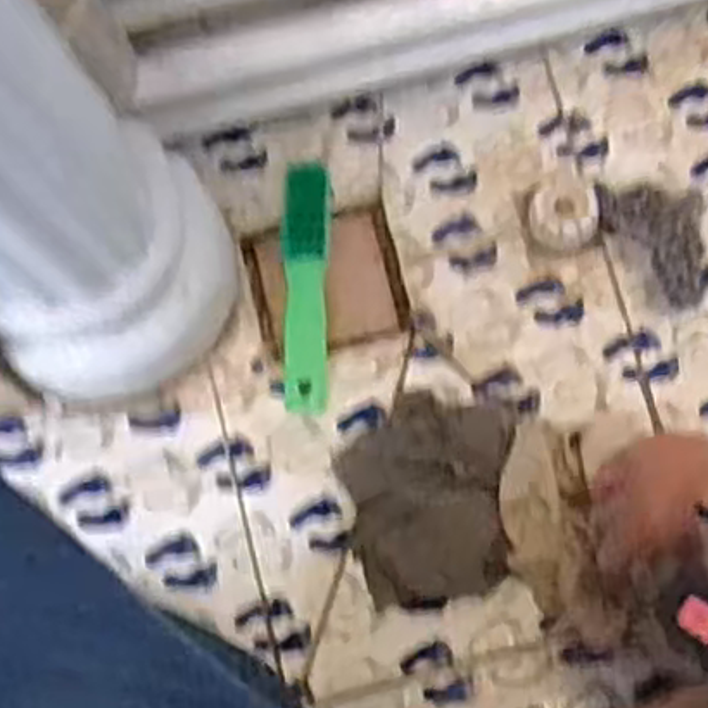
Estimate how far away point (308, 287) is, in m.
0.824
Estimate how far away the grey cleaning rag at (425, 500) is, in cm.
78.8
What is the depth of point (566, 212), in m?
0.829
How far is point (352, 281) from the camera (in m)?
0.846
